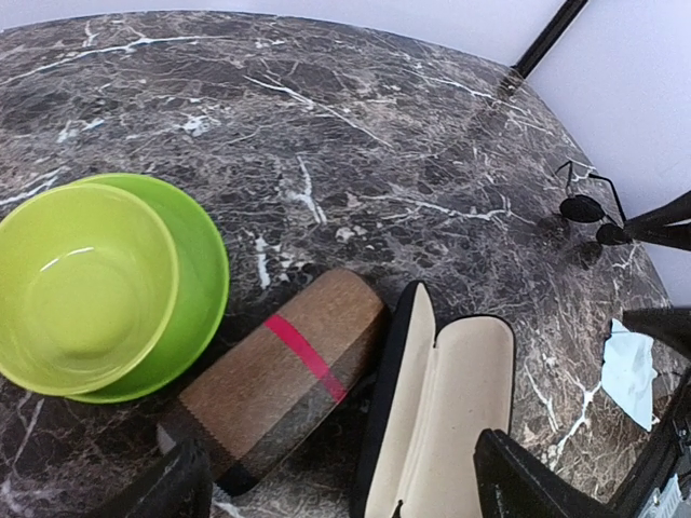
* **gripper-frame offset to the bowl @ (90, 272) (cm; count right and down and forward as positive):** (-14.6, -0.6, 10.1)
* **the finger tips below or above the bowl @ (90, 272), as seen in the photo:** below
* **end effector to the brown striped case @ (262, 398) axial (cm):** 6.4
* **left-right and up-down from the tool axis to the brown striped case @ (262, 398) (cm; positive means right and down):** (-3.8, 4.3)
